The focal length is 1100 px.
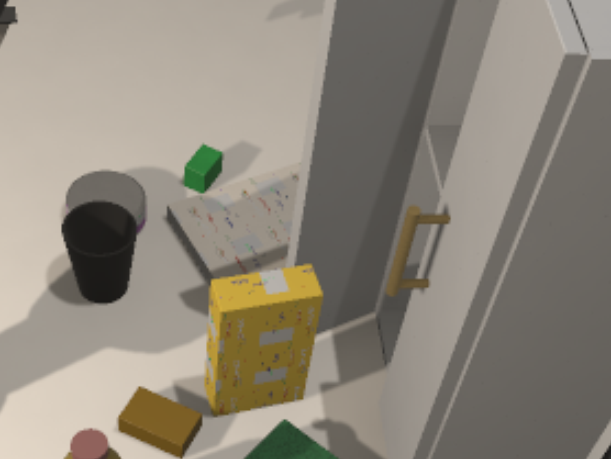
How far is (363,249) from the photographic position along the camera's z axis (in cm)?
109.6

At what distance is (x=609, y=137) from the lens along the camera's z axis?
679 mm

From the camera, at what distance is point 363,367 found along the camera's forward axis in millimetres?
1155

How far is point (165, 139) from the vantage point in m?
1.343

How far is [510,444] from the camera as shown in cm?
97.2

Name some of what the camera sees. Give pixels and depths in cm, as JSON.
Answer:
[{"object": "block", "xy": [203, 168], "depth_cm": 127.4}, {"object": "box", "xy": [260, 339], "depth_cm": 101.3}]

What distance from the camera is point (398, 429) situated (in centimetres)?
103.5

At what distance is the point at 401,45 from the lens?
2.948ft
